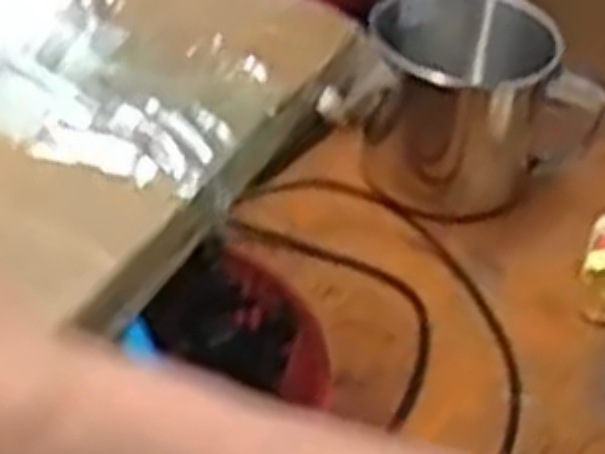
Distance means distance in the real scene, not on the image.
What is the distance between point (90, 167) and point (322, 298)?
204 mm

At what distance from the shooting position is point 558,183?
0.604 m

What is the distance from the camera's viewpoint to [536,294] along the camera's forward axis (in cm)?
54.6

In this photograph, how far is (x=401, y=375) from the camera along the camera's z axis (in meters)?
0.502

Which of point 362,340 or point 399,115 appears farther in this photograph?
point 399,115

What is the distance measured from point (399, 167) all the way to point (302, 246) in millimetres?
59

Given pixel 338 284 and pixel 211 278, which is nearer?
pixel 211 278

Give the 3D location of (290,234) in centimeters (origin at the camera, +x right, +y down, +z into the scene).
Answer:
(-0.4, 0.3, 55.6)

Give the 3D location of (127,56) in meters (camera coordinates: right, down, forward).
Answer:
(-0.044, -0.044, 0.374)

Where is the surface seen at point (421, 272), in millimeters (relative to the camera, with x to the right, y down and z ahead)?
(45, 17, 544)

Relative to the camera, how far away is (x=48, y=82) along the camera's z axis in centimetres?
35.4

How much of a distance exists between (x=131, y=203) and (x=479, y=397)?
20.5 cm

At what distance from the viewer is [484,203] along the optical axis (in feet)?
1.932

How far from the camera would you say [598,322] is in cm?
53.8

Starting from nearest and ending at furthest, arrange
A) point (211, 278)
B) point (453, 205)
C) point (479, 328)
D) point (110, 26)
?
1. point (110, 26)
2. point (211, 278)
3. point (479, 328)
4. point (453, 205)

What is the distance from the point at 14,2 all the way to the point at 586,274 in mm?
256

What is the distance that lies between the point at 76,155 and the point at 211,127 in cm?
3.4

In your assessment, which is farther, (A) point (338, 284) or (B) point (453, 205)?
(B) point (453, 205)

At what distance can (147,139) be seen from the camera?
344 mm

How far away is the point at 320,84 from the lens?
0.389m

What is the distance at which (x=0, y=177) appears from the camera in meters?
0.335

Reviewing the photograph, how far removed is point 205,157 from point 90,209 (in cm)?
3.4

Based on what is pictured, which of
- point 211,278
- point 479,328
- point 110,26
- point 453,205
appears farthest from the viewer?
point 453,205
